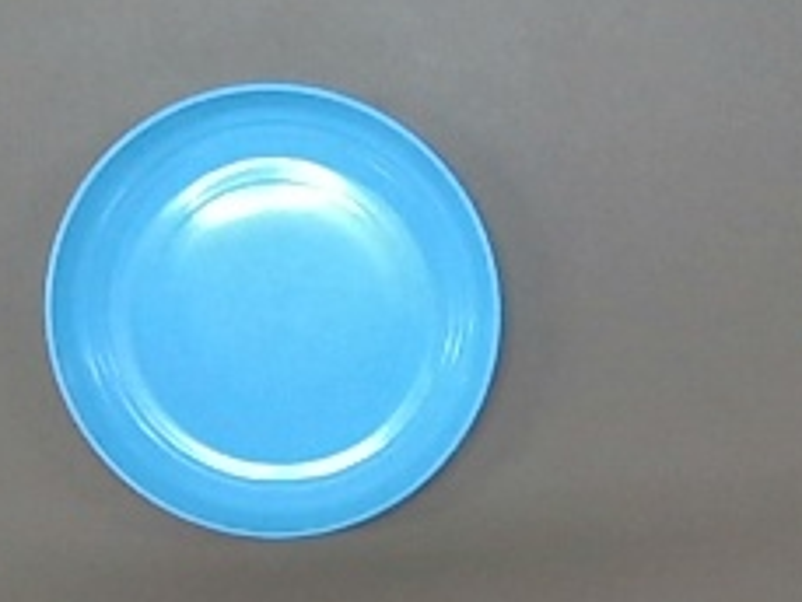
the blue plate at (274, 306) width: 19.7 cm
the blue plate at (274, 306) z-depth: 60.8 cm
